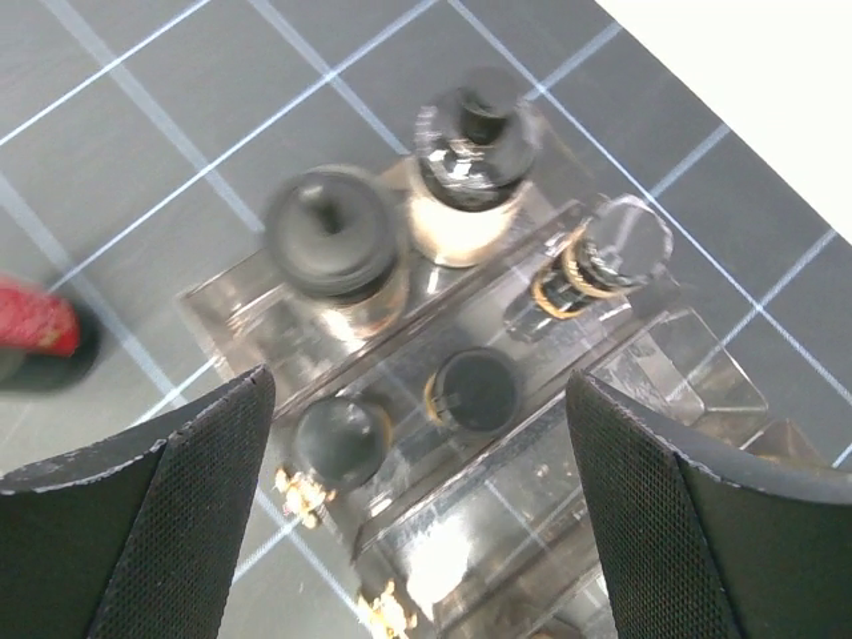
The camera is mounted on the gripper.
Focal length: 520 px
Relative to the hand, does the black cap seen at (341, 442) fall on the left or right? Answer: left
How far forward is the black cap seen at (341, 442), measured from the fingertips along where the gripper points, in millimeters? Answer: 18
